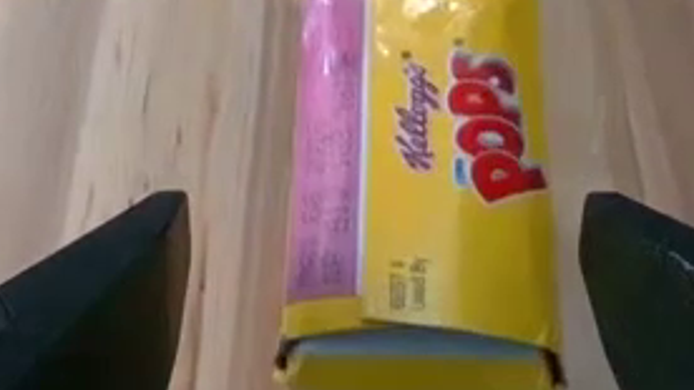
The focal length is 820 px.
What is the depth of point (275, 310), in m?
0.236
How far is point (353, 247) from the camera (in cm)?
11.1
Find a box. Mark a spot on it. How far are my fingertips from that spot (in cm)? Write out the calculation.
Where the fingertips would meet: pixel (397, 232), depth ≈ 11.0 cm
Box: pixel (423, 197), depth ≈ 11.4 cm
Forward = object depth − fingertip depth = 11.4 − 11.0 = 0.4 cm
Right of the fingertips ≈ 0.4 cm
Down from the fingertips ≈ -0.4 cm
Distance = √(forward² + right² + down²) = √(0.4² + 0.4² + (-0.4)²) = 0.7 cm
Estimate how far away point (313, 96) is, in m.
0.128
